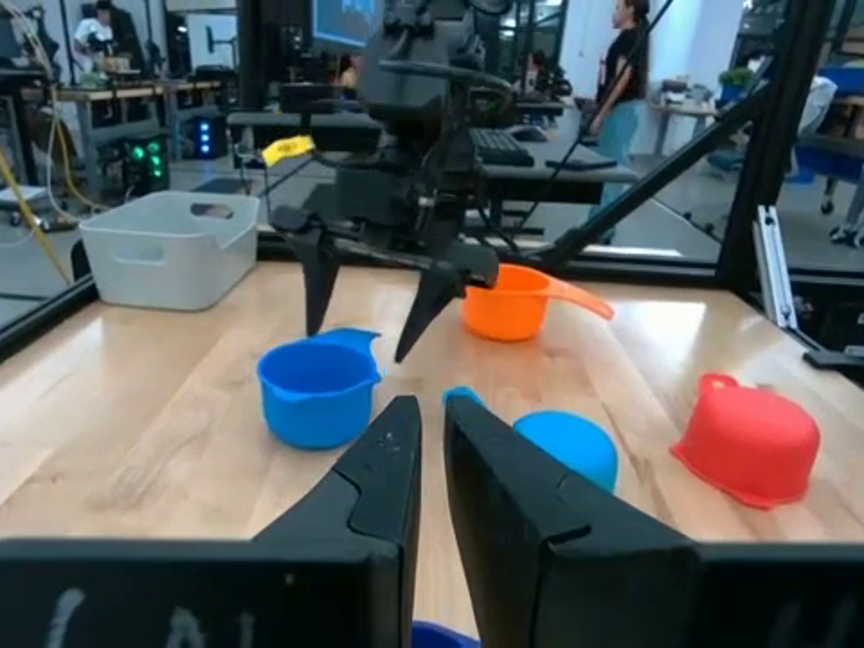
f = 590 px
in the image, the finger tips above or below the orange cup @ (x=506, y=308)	below
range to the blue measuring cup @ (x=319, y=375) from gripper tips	31.4 cm
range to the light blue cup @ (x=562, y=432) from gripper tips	25.8 cm
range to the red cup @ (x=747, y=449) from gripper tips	32.5 cm
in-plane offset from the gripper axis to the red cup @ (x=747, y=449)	right by 21.4 cm, then down by 13.1 cm
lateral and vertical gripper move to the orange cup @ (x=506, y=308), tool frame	right by 11.0 cm, then down by 10.9 cm
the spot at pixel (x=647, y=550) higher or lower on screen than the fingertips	lower
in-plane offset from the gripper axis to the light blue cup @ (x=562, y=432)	right by 10.0 cm, then down by 11.9 cm
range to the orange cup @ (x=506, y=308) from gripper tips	44.1 cm
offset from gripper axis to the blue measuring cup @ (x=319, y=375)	left by 5.0 cm, then down by 11.9 cm
